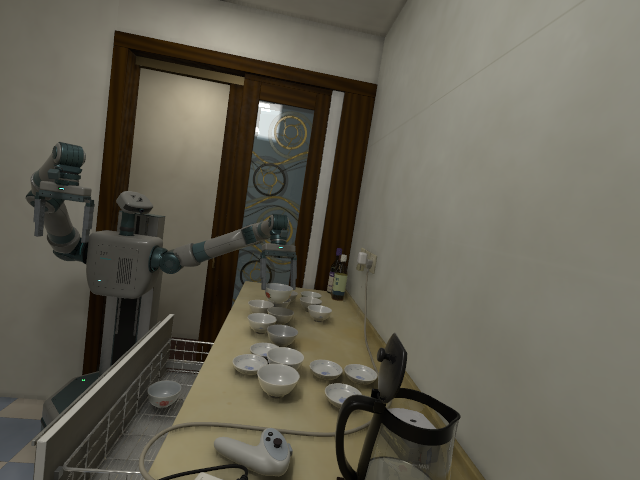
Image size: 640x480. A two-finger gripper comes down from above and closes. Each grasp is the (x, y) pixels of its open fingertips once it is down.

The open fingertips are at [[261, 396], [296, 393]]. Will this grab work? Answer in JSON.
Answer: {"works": true}

